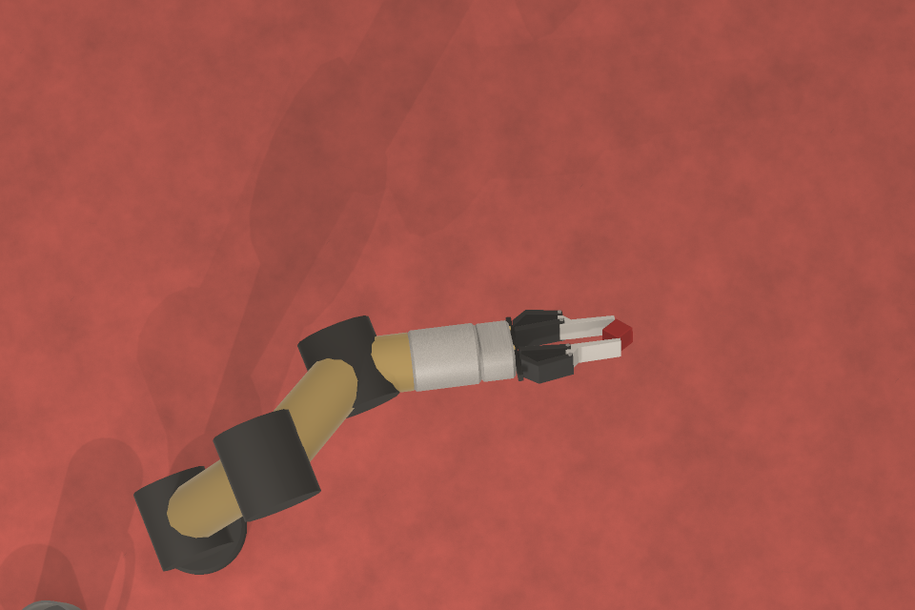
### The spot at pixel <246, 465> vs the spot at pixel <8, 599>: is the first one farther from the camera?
no

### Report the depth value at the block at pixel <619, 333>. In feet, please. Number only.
8

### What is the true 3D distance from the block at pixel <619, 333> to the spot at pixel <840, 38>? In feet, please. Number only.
2

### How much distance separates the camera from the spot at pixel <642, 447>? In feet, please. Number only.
9

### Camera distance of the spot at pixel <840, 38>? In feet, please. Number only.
9

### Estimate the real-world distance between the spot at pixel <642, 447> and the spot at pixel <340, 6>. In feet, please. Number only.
2

